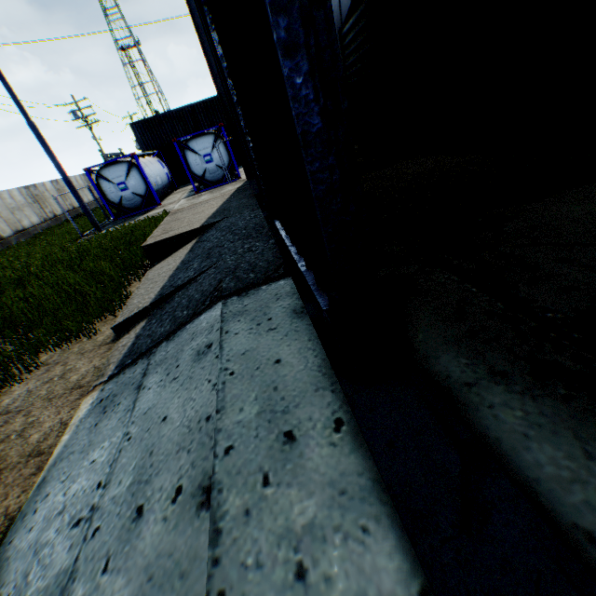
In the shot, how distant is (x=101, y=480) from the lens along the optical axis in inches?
89.1

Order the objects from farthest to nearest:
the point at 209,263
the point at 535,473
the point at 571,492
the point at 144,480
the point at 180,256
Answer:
1. the point at 180,256
2. the point at 209,263
3. the point at 144,480
4. the point at 535,473
5. the point at 571,492

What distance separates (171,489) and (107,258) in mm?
9048

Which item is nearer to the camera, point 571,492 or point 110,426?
point 571,492

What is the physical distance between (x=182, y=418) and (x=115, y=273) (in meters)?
6.64

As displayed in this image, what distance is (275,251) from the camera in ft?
14.5

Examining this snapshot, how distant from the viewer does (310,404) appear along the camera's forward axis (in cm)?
191

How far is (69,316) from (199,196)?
7828 millimetres

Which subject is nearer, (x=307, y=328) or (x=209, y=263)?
(x=307, y=328)

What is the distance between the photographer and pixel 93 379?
4133 mm

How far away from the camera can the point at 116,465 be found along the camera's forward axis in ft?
7.55

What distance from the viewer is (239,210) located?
7.67m

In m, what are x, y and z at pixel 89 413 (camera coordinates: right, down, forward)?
(-2.34, 1.30, 3.35)

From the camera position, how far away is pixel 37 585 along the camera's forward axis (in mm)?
1849

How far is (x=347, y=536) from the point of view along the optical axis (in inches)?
50.0

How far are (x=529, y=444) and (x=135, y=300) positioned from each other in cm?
593

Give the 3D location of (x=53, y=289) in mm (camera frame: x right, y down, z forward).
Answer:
(-5867, -212, 7152)

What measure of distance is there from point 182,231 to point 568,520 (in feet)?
25.8

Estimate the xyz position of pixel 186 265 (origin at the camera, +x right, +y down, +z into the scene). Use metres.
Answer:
(-2.12, -0.61, 5.67)

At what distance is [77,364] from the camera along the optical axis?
4.62 m

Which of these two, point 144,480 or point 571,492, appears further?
point 144,480

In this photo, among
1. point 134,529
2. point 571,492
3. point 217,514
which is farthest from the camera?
point 134,529

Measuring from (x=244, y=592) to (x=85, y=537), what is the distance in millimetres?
1391
